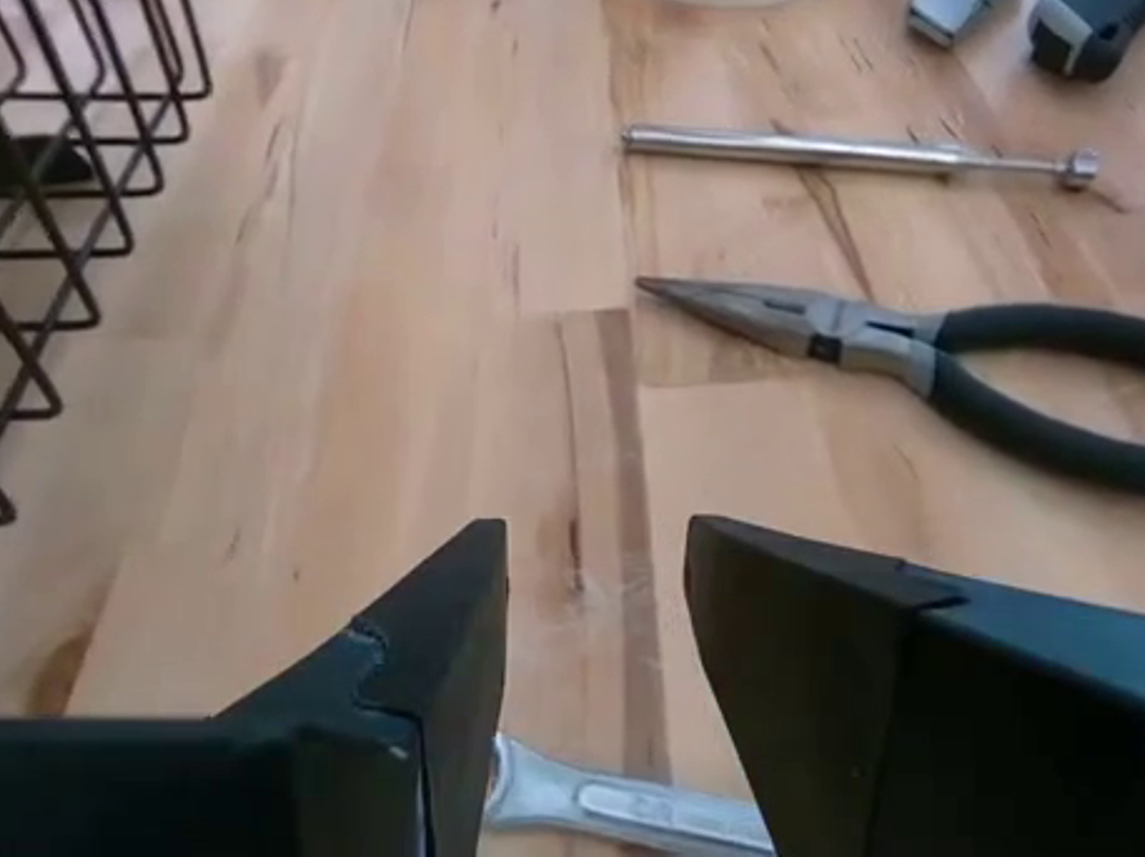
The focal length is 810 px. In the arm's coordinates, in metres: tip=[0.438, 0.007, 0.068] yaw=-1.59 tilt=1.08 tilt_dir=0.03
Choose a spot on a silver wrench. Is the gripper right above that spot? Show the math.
Silver wrench: pixel (620, 803)
Where the gripper would land: (625, 734)
Error right in the picture ≈ -0.002 m
Error up in the picture ≈ -0.013 m
Picture right, in the arm's axes = (cos(yaw), sin(yaw)) = (cos(-1.59), sin(-1.59)) = (-0.019, -1.000)
Picture up, in the arm's axes = (-sin(yaw), cos(yaw)) = (1.000, -0.019)
Move = error right · picture right + error up · picture up = -0.002 · (-0.019, -1.000) + (-0.013) · (1.000, -0.019) = (-0.013, 0.002) m
Target = tip + move = (0.438, 0.007) + (-0.013, 0.002) = (0.425, 0.009) m
Distance to move = √((-0.013)² + 0.002²) = 0.013 m
Lined up (within 0.02 m)? 0.013 < 0.02, so yes
